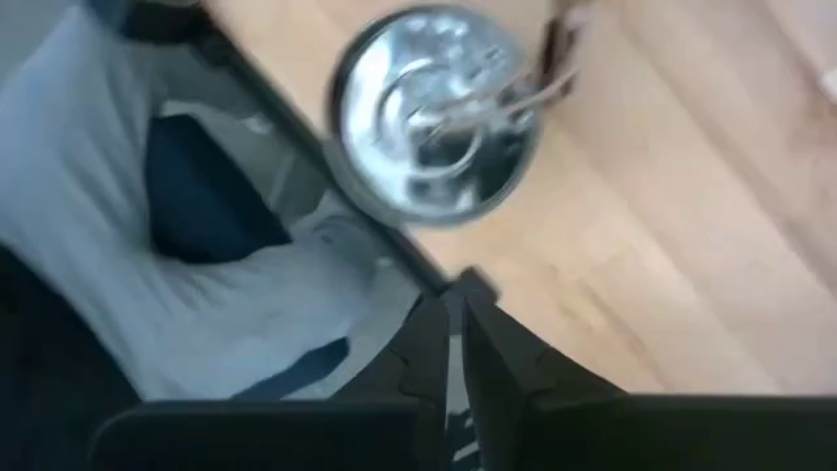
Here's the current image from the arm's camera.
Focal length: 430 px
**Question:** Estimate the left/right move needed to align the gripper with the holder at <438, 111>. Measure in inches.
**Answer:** To be in line with the holder at <438, 111>, the fingertips should slide 0.1 inches to the left.

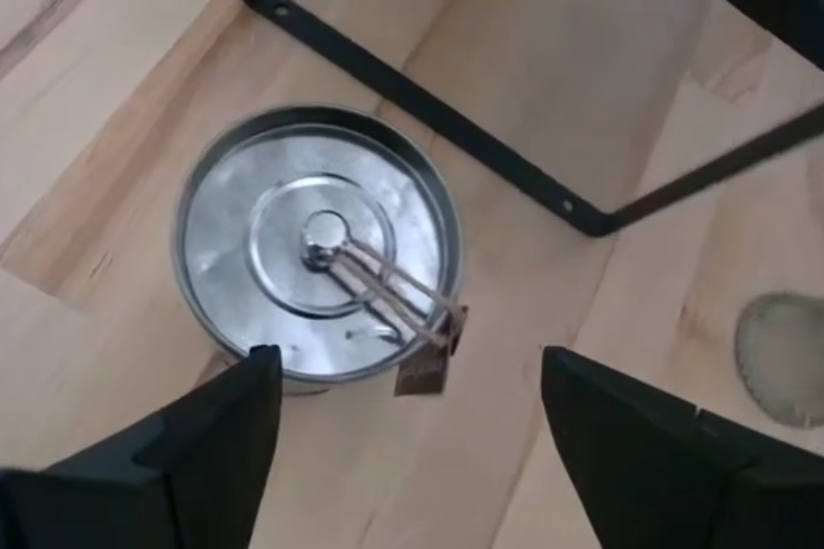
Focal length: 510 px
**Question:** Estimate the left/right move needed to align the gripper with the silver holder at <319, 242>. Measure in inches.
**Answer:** To be in line with the silver holder at <319, 242>, the fingertips should slide 0.9 inches to the left.

